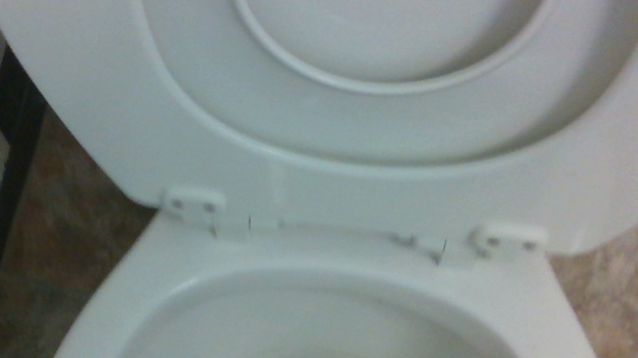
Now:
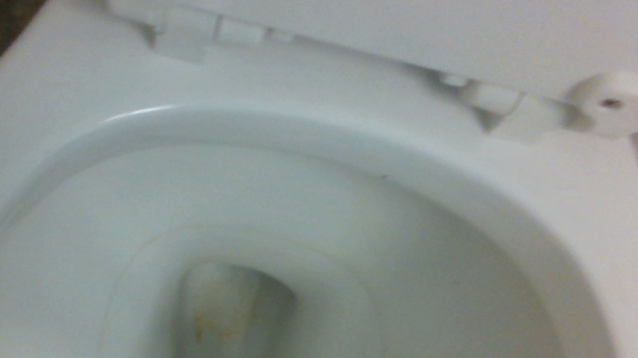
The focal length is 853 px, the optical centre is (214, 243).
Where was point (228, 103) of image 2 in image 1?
[265, 265]
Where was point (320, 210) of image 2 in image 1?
[357, 330]
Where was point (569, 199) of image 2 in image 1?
[503, 305]
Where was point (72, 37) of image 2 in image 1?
[169, 237]
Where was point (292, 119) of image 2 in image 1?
[307, 270]
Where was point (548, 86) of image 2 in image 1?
[454, 236]
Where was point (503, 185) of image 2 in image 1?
[454, 299]
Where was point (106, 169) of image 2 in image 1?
[201, 314]
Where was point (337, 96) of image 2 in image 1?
[333, 254]
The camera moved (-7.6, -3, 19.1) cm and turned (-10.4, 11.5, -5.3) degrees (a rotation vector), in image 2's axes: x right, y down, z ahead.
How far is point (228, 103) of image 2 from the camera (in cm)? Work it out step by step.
Match in image 1: (265, 265)
Lens distortion: small
With the camera's turn undone = (265, 265) rotated by (10.4, -11.5, 5.3) degrees = (97, 105)
Shift in x = 97 - 228 = -131 px
Pixels from centre = 97 - 214 = -117 px
Depth = (focal length * move right - pixels from centre * move ahead) / shift = (853 * (-7.6) - (-117) * 19.1) / (-131) = (-6482.8 - (-2234.7)) / (-131) = -4248.1 / (-131) = 32.4 cm
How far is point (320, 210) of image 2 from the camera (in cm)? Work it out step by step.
Match in image 1: (357, 330)
Lens distortion: small
With the camera's turn undone = (357, 330) rotated by (10.4, -11.5, 5.3) degrees = (183, 179)
Shift in x = 183 - 320 = -137 px
Pixels from centre = 183 - 214 = -31 px
Depth = (focal length * move right - pixels from centre * move ahead) / shift = (853 * (-7.6) - (-31) * 19.1) / (-137) = (-6482.8 - (-592.1)) / (-137) = -5890.7 / (-137) = 43.0 cm
